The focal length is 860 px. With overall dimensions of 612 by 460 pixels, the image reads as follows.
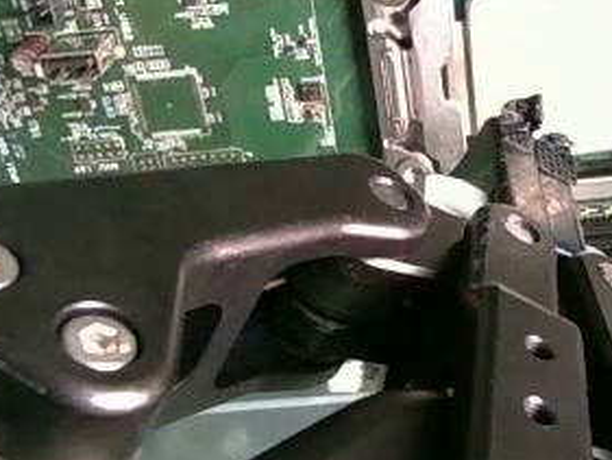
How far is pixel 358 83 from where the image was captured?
0.688 feet

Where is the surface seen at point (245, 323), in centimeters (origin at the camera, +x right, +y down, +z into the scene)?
(-0.7, 1.1, 10.1)

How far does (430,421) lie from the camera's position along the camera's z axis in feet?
0.287

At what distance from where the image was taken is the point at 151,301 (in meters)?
0.081

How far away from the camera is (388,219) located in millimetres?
108

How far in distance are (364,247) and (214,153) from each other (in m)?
0.124

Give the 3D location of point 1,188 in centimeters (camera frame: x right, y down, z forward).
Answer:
(-2.8, -0.4, 8.5)

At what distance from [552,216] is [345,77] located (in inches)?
3.43

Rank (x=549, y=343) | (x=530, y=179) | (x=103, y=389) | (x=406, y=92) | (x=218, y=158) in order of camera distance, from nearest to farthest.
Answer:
1. (x=103, y=389)
2. (x=549, y=343)
3. (x=530, y=179)
4. (x=406, y=92)
5. (x=218, y=158)

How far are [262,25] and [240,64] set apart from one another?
0.011m

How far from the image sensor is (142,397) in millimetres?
72

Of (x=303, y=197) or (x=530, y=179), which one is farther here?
(x=530, y=179)

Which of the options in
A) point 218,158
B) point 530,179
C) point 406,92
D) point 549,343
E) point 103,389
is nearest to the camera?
point 103,389

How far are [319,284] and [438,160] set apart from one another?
0.354 feet

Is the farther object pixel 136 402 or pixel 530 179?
pixel 530 179

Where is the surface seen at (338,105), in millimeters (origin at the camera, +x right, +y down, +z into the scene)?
(8, -30, 213)

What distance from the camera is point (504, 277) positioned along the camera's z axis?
0.348 feet

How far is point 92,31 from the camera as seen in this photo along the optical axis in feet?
0.690

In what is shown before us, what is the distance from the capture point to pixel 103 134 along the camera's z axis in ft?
0.737

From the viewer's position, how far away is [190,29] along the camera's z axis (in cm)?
20.8

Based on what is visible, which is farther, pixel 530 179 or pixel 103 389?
pixel 530 179
